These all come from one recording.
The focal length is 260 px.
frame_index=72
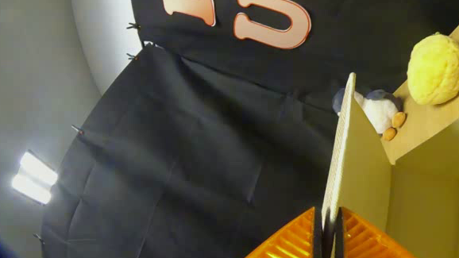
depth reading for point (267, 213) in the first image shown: 108.2 cm
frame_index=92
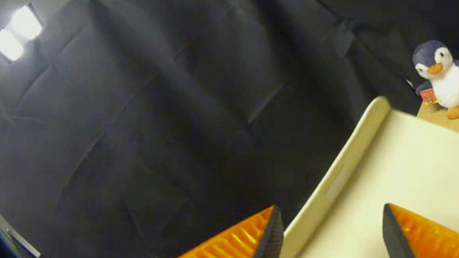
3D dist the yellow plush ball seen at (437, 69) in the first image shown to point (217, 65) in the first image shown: 110.9 cm
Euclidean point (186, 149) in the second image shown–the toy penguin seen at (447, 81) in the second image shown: 82.9 cm
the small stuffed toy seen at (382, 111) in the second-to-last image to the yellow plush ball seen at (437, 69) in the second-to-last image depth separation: 25.3 cm
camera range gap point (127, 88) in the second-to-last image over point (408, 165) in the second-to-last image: 102.4 cm
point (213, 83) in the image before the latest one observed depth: 136.6 cm
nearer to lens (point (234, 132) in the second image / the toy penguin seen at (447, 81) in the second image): the toy penguin seen at (447, 81) in the second image
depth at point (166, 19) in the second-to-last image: 121.5 cm
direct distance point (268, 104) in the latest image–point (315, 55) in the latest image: 31.0 cm
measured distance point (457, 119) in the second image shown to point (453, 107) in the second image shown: 4.0 cm
